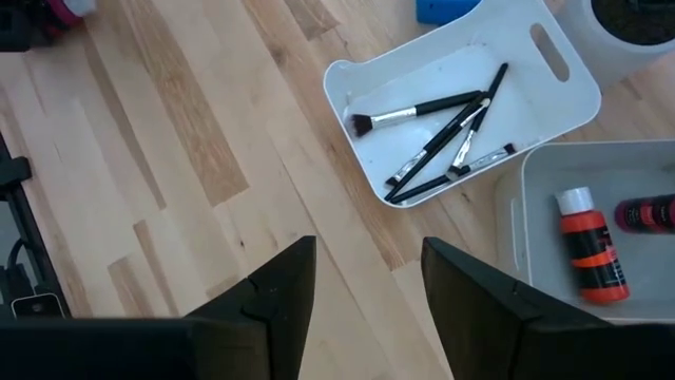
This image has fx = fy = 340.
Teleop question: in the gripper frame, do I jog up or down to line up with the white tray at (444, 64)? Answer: The gripper should go up.
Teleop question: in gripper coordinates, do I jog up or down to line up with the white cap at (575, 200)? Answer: It's down in the gripper's frame.
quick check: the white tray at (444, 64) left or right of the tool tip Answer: Going by the photo, right.
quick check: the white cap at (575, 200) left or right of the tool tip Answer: Going by the photo, right.
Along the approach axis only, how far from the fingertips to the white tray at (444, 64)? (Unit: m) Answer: The white tray at (444, 64): 0.289 m.
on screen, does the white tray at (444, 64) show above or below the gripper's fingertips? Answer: In the image, the white tray at (444, 64) is above the gripper's fingertips.
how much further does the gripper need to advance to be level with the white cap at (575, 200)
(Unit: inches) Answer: 7.4 in from the fingertips.
